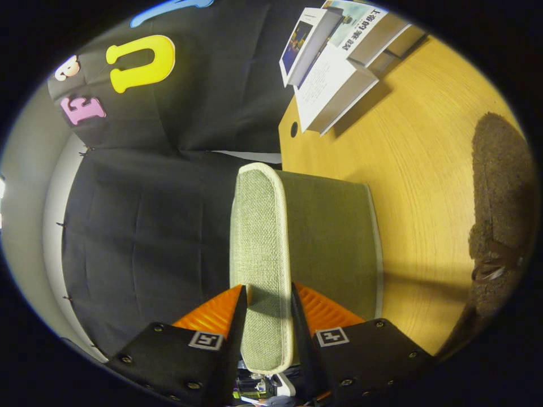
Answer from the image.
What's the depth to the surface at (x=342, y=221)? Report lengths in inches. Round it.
It's about 8 inches away.
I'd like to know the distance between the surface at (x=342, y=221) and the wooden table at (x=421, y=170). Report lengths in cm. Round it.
It comes to 12 centimetres.
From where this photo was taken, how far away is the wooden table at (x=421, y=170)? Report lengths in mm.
151 millimetres, roughly.
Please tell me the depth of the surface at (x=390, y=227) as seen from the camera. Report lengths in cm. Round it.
About 19 centimetres from the camera.
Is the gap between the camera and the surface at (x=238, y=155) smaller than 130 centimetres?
yes
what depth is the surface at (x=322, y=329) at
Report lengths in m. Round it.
About 0.07 metres.
